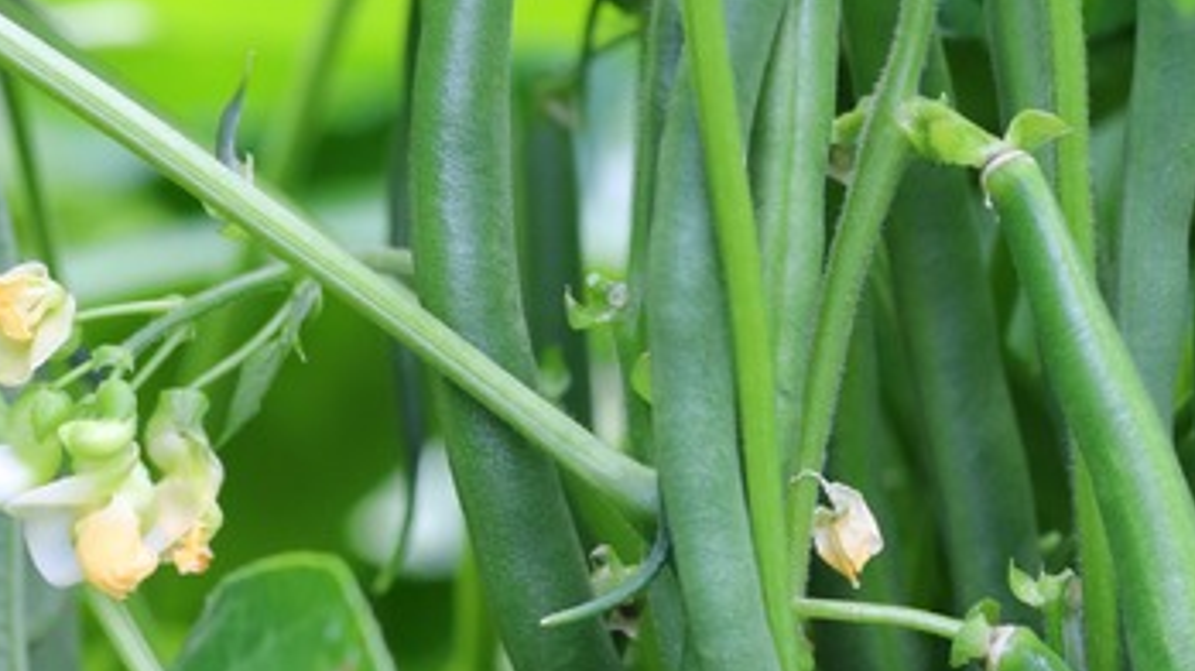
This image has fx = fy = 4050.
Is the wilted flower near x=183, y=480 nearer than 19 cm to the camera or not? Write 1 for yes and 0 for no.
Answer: 0
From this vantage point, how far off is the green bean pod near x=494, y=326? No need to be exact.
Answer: 44 cm.
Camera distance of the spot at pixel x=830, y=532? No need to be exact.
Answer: 44 cm.
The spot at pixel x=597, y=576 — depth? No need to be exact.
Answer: 45 cm.
